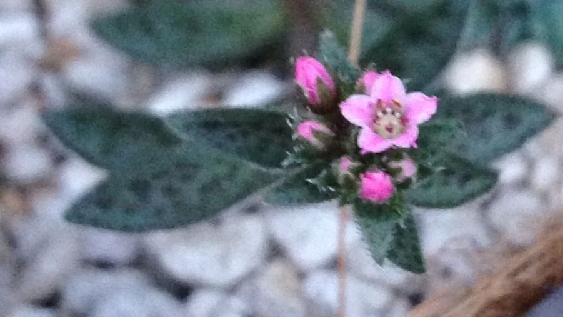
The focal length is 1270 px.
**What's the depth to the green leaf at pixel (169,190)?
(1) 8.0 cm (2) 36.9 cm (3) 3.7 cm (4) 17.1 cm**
(4)

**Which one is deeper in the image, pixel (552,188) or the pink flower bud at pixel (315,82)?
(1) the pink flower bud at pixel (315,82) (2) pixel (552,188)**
(2)

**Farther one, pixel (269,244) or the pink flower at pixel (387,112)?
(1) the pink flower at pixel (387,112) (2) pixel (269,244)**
(2)

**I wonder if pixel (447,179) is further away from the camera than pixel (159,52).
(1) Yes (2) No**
(2)

